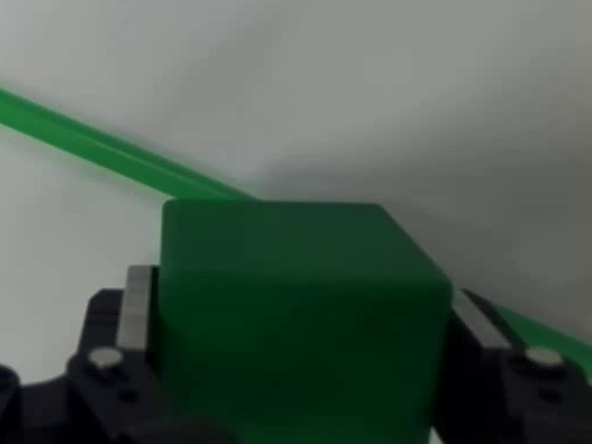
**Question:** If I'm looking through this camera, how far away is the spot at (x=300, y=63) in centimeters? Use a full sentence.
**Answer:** From where the picture was taken, the spot at (x=300, y=63) is about 19.2 centimeters away.

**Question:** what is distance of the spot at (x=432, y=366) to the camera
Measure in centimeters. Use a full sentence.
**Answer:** The distance from the camera to the spot at (x=432, y=366) comes out to 15.6 centimeters.

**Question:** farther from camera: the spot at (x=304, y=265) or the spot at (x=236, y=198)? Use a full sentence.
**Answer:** Comparing how far the spot at (x=304, y=265) and the spot at (x=236, y=198) are from the camera, the farther is the spot at (x=236, y=198).

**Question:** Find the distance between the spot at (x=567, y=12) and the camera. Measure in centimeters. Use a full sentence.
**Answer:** The camera is separated from the spot at (x=567, y=12) by 19.3 centimeters.

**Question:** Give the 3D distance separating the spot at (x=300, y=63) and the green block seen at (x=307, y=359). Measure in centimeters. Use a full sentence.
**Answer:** The vector from the spot at (x=300, y=63) to the green block seen at (x=307, y=359) has a length of 7.5 centimeters.

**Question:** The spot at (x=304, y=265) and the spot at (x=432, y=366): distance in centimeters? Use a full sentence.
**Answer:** The Euclidean distance from the spot at (x=304, y=265) to the spot at (x=432, y=366) measures 3.0 centimeters.

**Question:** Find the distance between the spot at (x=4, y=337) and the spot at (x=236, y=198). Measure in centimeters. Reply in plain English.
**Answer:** Straight-line distance, the spot at (x=4, y=337) to the spot at (x=236, y=198): 7.7 centimeters.

